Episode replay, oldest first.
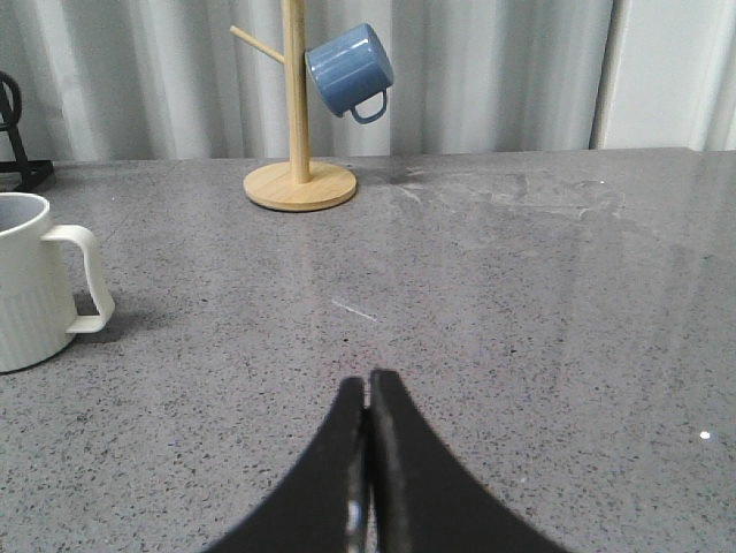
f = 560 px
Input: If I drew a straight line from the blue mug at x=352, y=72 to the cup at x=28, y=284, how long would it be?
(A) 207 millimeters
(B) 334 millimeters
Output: B
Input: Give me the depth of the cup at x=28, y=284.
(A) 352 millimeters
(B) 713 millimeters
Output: A
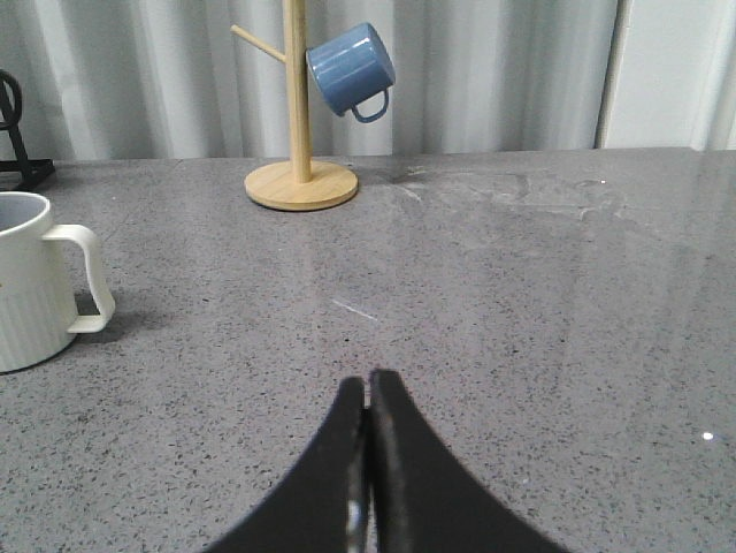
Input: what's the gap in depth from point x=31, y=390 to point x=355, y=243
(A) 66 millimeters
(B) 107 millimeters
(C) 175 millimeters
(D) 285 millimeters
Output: C
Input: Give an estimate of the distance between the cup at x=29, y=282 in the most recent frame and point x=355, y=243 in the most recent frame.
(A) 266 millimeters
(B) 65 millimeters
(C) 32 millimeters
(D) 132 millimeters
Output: A
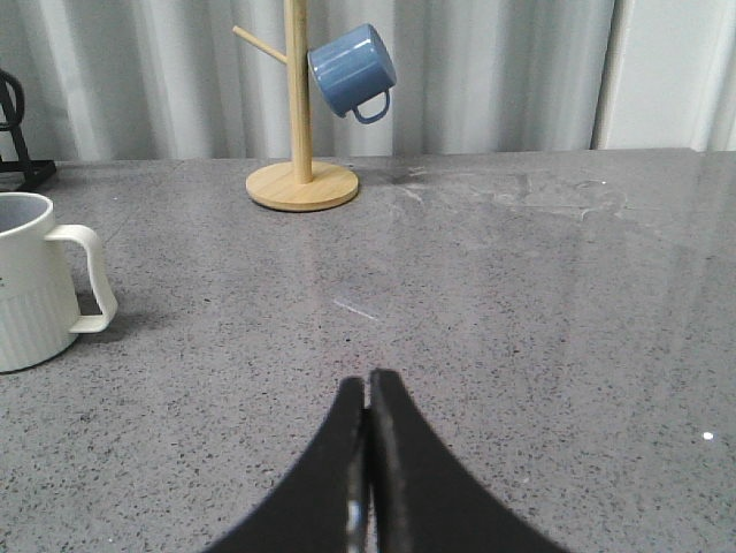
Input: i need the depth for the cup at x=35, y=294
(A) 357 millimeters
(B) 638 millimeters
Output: A
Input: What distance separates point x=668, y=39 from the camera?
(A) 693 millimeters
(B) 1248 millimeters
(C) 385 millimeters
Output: A
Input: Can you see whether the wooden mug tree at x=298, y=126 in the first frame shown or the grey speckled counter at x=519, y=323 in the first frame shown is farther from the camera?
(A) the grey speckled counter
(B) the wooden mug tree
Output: B
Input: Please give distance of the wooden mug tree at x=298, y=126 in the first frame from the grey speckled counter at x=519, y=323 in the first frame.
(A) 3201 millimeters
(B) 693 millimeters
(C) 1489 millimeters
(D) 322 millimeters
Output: D
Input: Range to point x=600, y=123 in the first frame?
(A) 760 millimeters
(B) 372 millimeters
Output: A
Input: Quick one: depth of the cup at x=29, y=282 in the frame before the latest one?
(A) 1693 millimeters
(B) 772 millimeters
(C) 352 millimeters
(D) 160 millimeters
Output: C
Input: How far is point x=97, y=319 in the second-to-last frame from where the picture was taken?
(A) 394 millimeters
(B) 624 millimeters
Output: A
